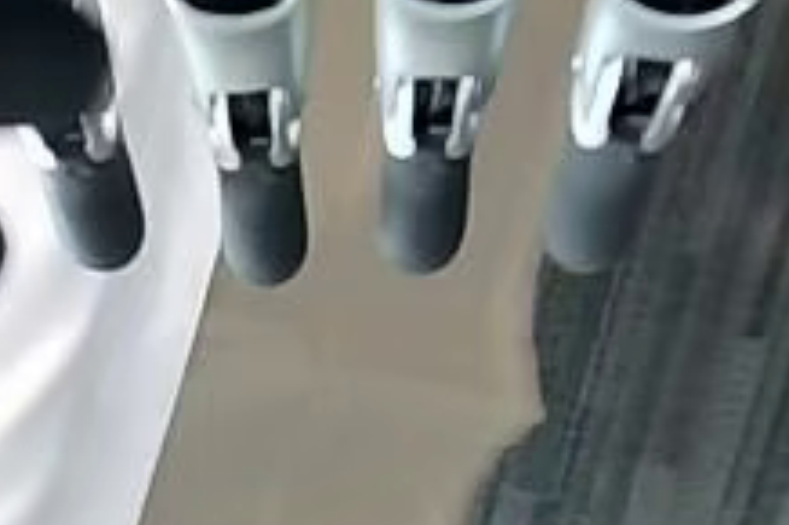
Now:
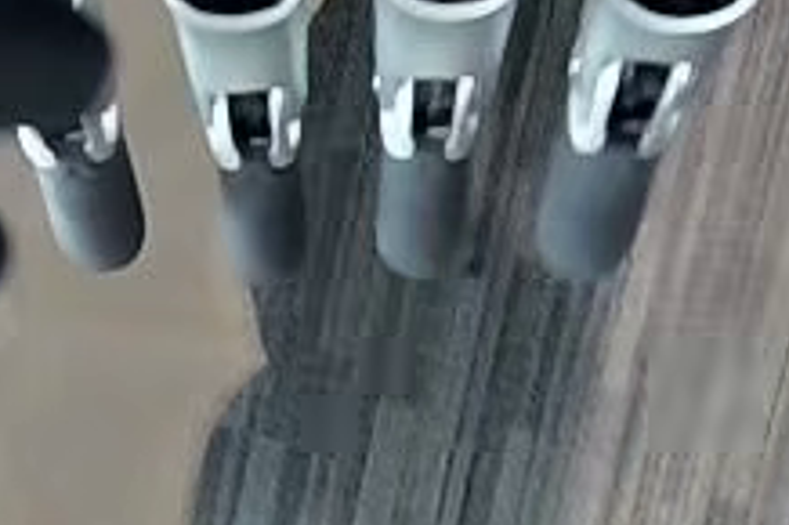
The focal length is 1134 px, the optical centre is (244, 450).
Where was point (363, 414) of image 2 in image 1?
[622, 471]
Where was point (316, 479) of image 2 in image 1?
out of view
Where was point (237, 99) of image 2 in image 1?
on the gripper
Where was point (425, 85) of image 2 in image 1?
on the gripper
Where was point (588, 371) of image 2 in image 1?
out of view
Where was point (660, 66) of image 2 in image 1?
on the gripper
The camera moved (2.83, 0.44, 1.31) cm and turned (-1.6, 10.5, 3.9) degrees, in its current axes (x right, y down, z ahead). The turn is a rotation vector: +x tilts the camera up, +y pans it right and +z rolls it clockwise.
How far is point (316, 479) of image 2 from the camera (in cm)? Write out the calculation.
Same point in image 1: out of view, so can't triangulate
Depth by eye ≈ 82.5 cm
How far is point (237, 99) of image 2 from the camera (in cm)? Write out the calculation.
Same point in image 1: it moves with the camera, so can't triangulate
Depth by eye ≈ 15.3 cm
